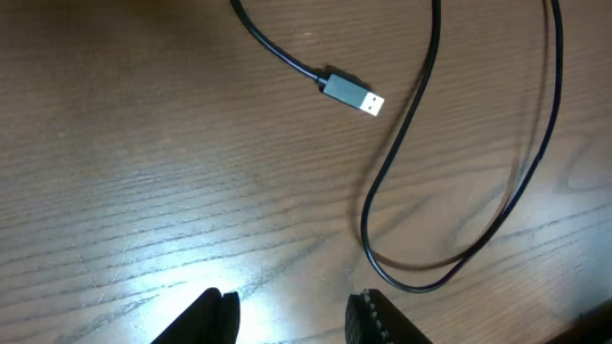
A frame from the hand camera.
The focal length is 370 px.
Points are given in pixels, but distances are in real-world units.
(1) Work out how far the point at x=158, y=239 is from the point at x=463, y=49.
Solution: 24.6 cm.
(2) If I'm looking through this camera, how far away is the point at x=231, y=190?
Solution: 21.8 cm.
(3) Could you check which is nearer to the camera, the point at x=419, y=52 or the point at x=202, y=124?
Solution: The point at x=202, y=124.
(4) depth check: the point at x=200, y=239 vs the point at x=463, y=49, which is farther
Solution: The point at x=463, y=49.
